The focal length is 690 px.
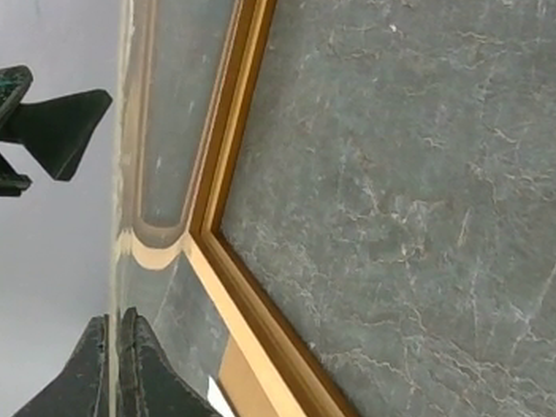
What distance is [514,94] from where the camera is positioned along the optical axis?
0.24m

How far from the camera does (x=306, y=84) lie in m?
0.39

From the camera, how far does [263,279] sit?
39.7cm

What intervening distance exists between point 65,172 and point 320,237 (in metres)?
0.24

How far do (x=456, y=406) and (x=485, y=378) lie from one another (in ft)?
0.05

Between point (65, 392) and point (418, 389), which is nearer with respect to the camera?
point (65, 392)

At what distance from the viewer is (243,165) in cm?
45.8

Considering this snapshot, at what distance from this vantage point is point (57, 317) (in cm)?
89.3

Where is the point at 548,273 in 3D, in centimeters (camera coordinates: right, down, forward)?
(7.4, 1.9, 21.2)

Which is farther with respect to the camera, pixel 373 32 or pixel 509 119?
pixel 373 32

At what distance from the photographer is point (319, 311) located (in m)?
0.33

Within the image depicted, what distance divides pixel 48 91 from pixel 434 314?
2.055ft

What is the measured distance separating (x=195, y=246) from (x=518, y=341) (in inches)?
10.83

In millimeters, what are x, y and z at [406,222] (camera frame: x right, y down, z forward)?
(47, 6, 279)

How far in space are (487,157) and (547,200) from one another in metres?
0.03

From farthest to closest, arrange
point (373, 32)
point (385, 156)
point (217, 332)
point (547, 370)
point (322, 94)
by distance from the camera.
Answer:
point (217, 332) → point (322, 94) → point (373, 32) → point (385, 156) → point (547, 370)

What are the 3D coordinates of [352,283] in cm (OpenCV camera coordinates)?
(3.0, 3.2, 30.7)

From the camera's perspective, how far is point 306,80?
0.39m

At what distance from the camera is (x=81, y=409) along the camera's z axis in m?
0.09

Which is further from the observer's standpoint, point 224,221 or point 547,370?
point 224,221

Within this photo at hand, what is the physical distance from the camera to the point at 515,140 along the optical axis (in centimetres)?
23.4

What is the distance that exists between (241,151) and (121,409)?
384 mm

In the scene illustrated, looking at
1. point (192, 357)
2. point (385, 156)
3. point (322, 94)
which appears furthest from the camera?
point (192, 357)
